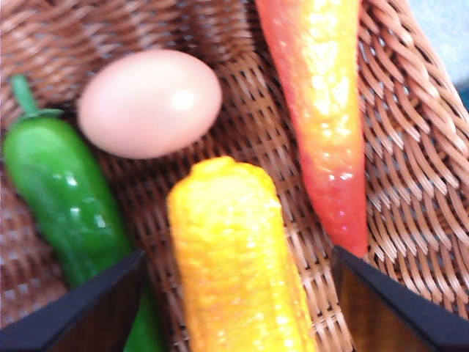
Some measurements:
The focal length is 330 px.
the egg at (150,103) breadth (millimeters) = 42
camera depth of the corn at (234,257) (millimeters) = 113
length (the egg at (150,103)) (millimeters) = 61
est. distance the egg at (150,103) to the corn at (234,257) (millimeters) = 67
